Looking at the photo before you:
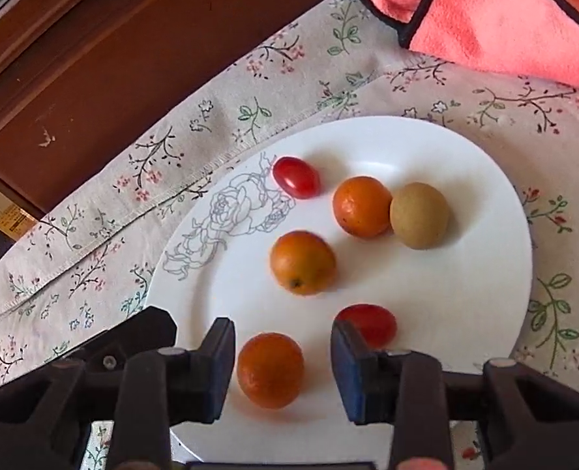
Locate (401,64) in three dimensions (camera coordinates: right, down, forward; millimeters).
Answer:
(78, -117, 312)

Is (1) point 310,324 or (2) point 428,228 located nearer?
(2) point 428,228

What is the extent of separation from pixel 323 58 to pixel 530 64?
14.0cm

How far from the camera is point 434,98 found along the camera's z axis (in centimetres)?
27.9

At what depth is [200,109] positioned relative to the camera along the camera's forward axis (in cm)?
32.3

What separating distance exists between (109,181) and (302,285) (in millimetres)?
191

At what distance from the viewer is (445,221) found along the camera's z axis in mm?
206

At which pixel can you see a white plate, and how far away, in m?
(473, 272), 0.197 m

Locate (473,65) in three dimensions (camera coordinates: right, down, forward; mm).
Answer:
(118, -107, 280)

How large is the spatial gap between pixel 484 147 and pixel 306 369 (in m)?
0.146

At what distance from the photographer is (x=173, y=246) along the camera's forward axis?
288mm

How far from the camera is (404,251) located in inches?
8.85

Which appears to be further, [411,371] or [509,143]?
[509,143]

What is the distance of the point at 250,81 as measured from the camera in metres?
0.317

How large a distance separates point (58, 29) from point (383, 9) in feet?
0.725

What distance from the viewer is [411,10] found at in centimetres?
29.7

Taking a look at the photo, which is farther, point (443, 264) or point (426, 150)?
point (426, 150)

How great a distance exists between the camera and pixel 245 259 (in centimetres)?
26.9
